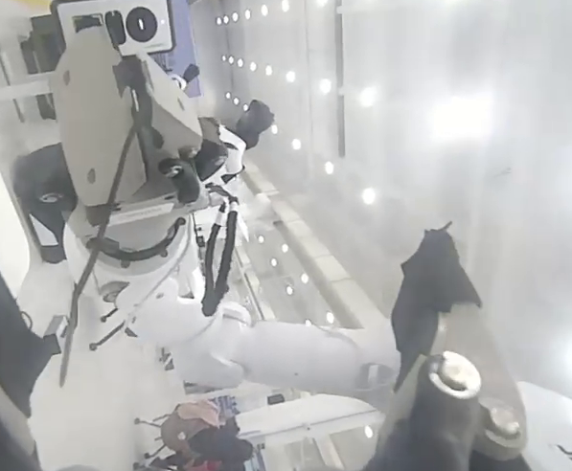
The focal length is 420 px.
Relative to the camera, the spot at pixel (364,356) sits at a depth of 569 millimetres.
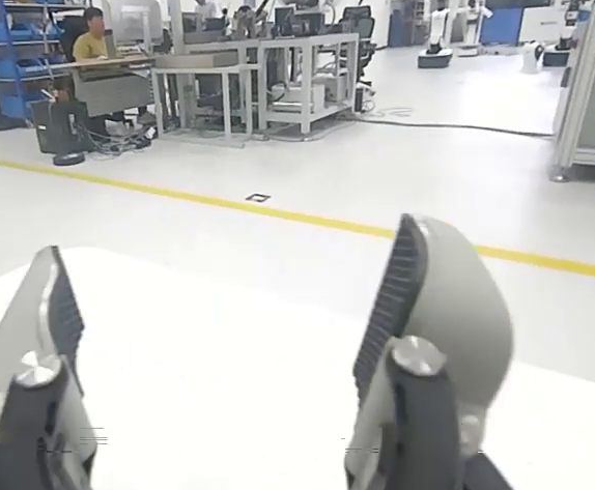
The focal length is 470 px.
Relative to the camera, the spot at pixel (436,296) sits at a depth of 94 millimetres.
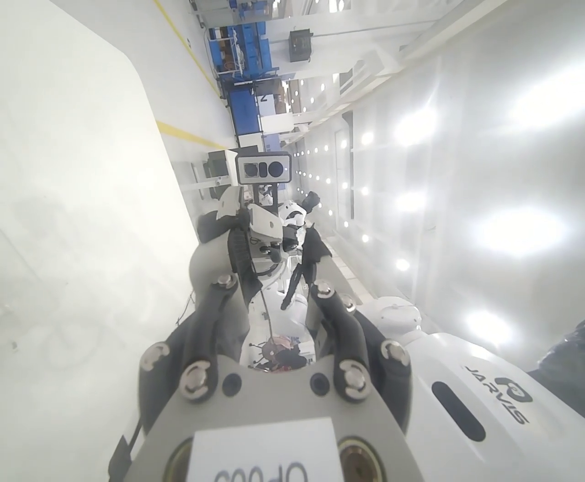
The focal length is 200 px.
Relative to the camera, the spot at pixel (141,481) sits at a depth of 45 millimetres.
